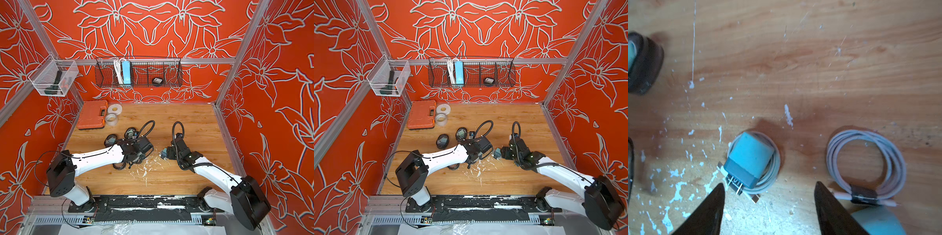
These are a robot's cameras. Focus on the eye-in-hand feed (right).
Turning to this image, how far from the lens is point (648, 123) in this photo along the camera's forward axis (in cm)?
21.0

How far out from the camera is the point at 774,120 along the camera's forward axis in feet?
0.58

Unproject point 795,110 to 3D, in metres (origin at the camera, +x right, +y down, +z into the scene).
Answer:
(0.013, -0.008, 0.176)

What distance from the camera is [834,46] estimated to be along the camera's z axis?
183 millimetres

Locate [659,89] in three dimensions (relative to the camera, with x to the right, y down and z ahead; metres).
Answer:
(-0.234, -0.048, 0.220)

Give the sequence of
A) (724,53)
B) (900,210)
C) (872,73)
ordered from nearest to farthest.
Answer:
(900,210) < (872,73) < (724,53)

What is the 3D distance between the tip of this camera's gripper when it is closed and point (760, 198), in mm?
84

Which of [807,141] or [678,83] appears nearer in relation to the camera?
[807,141]

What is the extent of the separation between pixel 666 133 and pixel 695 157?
7.4 cm

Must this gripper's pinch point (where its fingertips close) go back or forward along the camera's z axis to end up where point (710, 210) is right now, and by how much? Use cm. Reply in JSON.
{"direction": "back", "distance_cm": 2.7}

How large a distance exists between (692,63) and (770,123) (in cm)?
18.2

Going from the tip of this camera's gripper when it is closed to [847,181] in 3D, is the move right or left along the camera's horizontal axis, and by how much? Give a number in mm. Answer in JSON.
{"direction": "right", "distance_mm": 77}

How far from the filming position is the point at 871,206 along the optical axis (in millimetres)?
141

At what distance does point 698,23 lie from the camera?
0.23 m

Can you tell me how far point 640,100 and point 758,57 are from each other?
245 mm

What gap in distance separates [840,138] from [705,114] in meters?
0.19

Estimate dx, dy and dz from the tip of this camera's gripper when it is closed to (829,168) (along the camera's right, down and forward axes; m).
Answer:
(0.058, 0.002, 0.054)

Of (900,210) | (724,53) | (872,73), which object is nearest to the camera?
(900,210)

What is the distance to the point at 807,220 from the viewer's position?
0.15 m

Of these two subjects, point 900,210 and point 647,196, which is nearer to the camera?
point 900,210

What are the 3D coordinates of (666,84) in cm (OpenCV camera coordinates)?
(-22.2, -5.7, 22.0)

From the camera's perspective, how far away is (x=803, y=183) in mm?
160

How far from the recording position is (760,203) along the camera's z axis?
16.3 centimetres

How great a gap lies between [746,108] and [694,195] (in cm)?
13.6

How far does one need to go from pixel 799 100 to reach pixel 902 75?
117 mm

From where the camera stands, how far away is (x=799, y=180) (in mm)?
161
